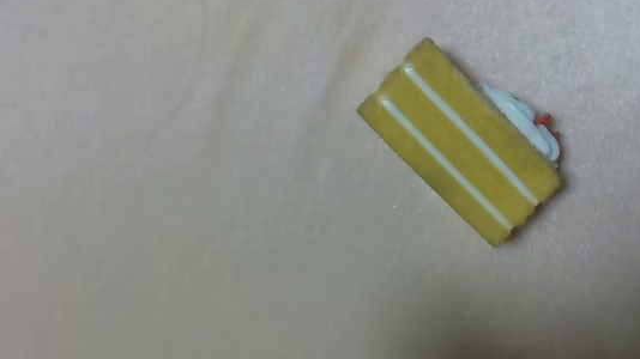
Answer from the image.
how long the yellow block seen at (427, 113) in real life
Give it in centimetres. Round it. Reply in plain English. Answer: 6 centimeters end to end.
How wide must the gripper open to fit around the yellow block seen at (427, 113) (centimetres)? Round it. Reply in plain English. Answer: Best guess: 3 centimeters.
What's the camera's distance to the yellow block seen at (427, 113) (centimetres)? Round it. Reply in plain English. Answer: The depth is 23 centimeters.
